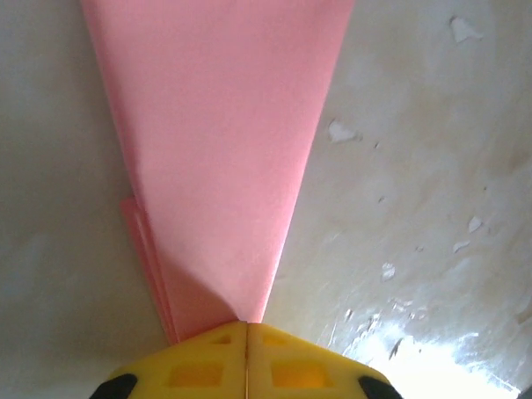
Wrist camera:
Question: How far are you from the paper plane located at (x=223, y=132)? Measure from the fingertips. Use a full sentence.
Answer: Distance from the claw tips to the paper plane located at (x=223, y=132) is estimated at 5.6 cm.

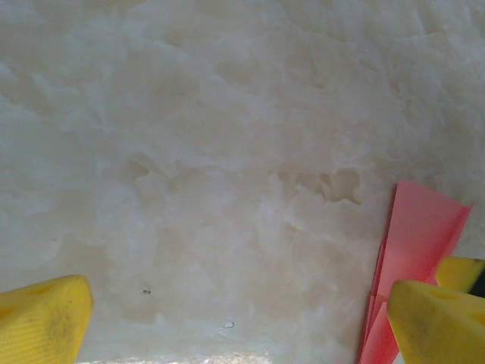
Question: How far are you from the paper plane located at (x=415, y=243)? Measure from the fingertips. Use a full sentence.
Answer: Distance from the claw tips to the paper plane located at (x=415, y=243) is estimated at 22.9 cm.

